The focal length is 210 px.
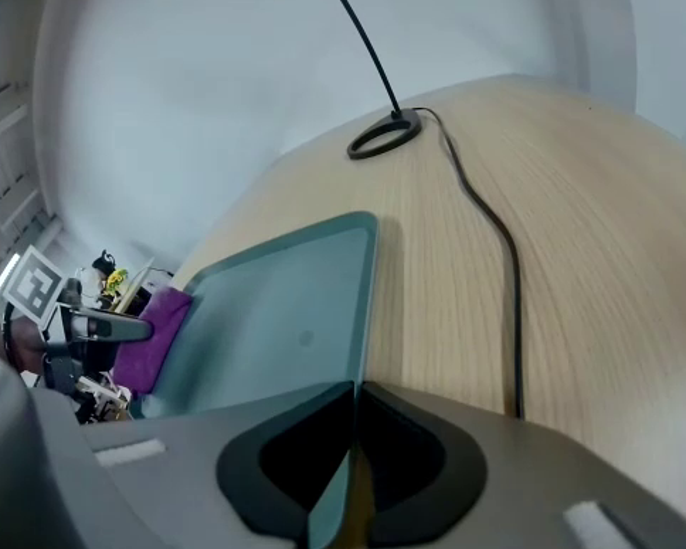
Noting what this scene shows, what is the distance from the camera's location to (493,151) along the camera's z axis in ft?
0.581

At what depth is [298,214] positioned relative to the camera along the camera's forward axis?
303 mm

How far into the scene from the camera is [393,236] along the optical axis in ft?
0.555

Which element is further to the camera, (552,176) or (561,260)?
(552,176)

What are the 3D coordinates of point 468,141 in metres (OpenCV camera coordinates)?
(0.151, -0.168, 0.214)

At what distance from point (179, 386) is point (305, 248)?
0.647 ft

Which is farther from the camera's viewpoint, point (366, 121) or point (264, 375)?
point (366, 121)

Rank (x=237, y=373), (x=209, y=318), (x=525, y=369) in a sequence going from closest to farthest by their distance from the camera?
(x=525, y=369) → (x=237, y=373) → (x=209, y=318)

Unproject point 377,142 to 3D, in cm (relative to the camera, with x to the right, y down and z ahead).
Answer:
(6.0, -24.5, 35.9)

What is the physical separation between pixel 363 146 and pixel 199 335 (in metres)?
0.407

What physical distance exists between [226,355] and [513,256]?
0.227 metres

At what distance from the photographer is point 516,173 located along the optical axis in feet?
0.462

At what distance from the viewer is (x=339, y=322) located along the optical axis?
0.142m

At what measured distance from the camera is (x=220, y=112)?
2.394 ft

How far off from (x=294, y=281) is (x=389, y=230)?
0.094m

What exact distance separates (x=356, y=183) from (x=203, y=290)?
265 mm

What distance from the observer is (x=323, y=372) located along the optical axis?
0.420 feet

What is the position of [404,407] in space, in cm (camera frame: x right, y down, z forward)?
(2.3, 5.2, 7.3)

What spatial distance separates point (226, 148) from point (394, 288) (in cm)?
108.5

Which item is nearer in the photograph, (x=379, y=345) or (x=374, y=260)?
(x=379, y=345)

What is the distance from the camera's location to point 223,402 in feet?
0.480

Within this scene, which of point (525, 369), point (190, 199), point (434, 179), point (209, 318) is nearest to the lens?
point (525, 369)

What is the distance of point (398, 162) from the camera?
26.1 centimetres
